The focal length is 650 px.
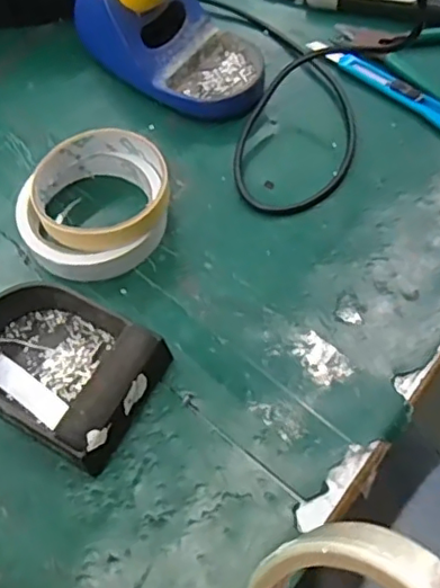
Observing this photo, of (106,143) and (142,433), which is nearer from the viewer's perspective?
(142,433)

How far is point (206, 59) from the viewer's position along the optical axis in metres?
0.474

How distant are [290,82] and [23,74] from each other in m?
0.209

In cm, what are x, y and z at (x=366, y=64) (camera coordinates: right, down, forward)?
(10.9, -17.1, 47.0)

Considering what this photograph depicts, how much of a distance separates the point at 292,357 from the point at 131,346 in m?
0.093

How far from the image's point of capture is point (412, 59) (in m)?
0.469

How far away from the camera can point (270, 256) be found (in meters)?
0.403

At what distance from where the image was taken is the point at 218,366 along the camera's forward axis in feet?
1.218

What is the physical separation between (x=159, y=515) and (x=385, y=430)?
4.96 inches

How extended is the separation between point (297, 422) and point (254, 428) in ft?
0.077

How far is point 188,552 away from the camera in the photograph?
12.83 inches

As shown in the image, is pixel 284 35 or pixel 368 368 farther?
pixel 284 35

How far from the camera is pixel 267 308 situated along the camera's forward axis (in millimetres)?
387

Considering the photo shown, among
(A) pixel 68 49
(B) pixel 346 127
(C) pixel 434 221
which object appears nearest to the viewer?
(C) pixel 434 221

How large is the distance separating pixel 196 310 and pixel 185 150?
0.126m

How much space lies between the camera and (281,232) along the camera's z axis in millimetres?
411

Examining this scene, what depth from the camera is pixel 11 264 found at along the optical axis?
0.413 m

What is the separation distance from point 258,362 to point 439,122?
0.216m

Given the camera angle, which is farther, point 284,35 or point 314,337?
point 284,35

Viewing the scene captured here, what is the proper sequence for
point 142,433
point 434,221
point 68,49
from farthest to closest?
point 68,49
point 434,221
point 142,433

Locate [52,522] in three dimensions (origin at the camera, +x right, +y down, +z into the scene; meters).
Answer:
(-0.085, 0.115, 0.338)

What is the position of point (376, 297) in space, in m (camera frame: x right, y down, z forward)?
(0.094, 0.002, 0.388)

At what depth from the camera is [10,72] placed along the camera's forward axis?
1.622 feet
